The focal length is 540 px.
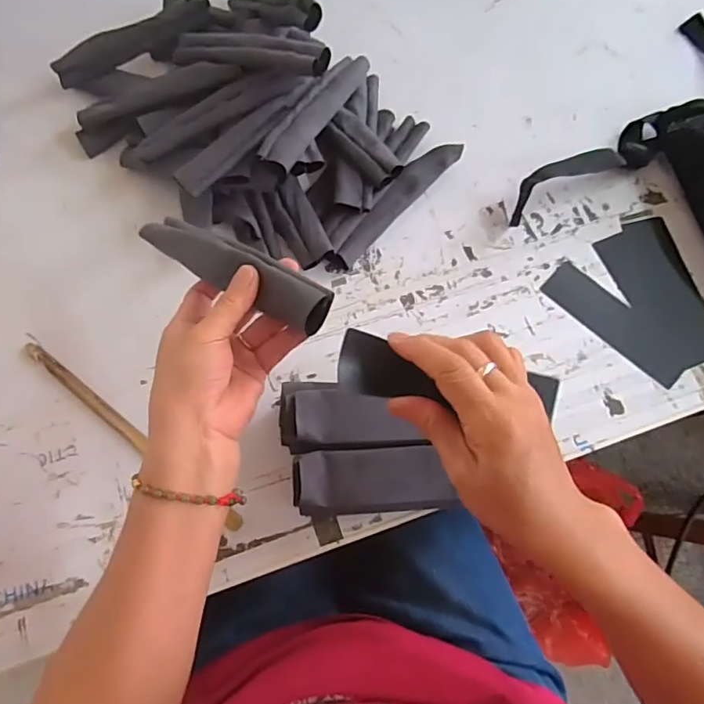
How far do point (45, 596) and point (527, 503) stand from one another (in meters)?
0.406

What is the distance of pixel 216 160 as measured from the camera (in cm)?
50.6

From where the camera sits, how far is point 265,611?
0.502 meters

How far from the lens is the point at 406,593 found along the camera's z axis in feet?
1.734

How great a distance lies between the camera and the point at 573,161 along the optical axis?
0.569 meters

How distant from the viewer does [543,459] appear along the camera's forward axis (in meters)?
0.307

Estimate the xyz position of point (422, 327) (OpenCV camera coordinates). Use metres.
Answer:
(0.067, -0.025, 0.548)

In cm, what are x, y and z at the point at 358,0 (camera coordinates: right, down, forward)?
(0.5, -43.2, 66.4)

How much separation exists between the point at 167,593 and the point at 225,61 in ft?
1.598

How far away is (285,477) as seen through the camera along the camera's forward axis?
0.493 metres

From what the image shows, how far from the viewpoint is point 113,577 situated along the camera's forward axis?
0.310 meters

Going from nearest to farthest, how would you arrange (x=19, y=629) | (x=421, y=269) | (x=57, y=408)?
(x=19, y=629), (x=57, y=408), (x=421, y=269)

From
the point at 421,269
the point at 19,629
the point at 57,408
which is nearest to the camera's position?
the point at 19,629

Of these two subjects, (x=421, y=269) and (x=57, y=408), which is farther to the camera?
(x=421, y=269)

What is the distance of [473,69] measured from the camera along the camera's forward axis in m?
0.650

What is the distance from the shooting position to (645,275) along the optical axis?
0.570 metres

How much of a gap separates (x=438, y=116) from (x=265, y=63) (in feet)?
0.678

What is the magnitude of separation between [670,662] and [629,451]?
1.073 metres

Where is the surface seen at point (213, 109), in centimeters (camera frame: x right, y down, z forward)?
(-14.1, -24.4, 52.9)

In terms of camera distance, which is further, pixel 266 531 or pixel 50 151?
pixel 50 151

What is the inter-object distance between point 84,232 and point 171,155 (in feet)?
0.417

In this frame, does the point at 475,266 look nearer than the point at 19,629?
No

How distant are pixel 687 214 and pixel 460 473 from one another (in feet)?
1.474
